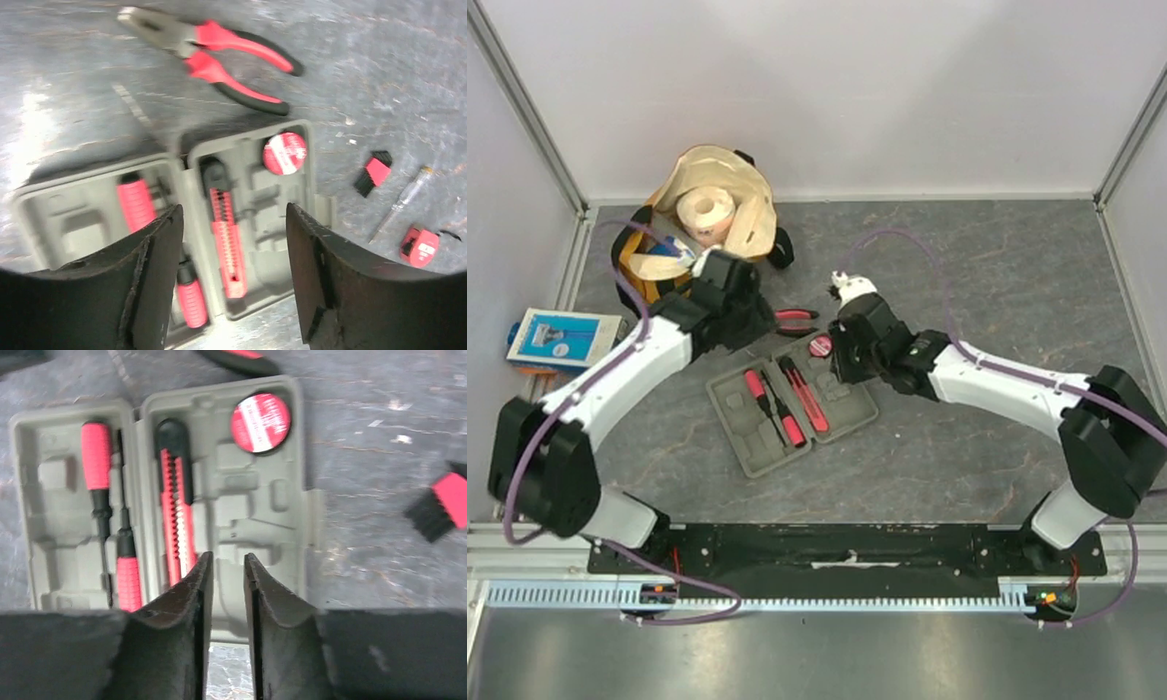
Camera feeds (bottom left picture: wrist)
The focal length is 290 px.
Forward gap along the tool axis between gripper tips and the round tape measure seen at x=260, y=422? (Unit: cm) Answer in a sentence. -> Depth-wise, along the approach, the round tape measure seen at x=260, y=422 lies in front of the fingers by 10.7 cm.
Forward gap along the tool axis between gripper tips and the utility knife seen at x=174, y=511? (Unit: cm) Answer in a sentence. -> Depth-wise, along the approach, the utility knife seen at x=174, y=511 lies in front of the fingers by 7.6 cm.
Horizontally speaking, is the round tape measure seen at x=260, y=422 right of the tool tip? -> Yes
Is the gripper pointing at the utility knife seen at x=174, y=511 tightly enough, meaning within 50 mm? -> No
